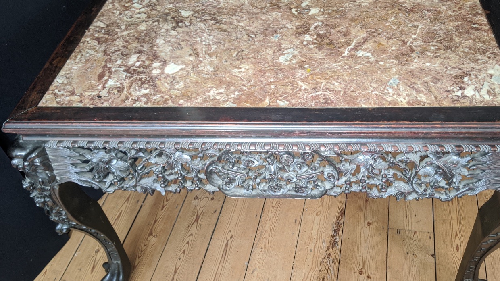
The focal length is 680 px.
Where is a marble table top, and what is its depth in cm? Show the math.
Location: (287, 52)
Opposite edges: (69, 59), (498, 48)
Size in the image = √((498 - 69)² + (59 - 48)²) = 429 px
Real size ≈ 106.7 cm
Distance = focal length × real size / size in the image = 680 × 106.7 / 429 = 169.1 cm
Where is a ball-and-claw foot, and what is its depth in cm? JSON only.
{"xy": [111, 280], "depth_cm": 193.6}
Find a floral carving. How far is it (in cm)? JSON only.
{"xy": [281, 168], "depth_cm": 160.5}
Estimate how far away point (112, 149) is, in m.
1.610
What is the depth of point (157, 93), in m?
1.599
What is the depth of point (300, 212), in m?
2.149
